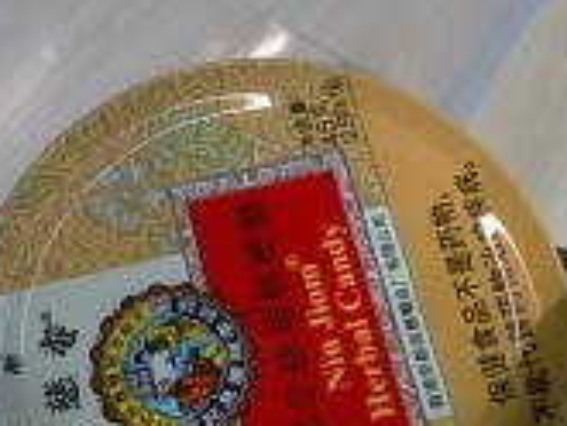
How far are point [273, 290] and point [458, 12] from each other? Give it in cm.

25.2 cm

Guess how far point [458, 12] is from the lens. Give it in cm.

30.7 cm

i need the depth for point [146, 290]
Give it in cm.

7.9 cm

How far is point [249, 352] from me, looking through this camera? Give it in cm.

7.9 cm

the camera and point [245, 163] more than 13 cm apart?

No

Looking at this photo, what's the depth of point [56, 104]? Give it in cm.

26.9 cm

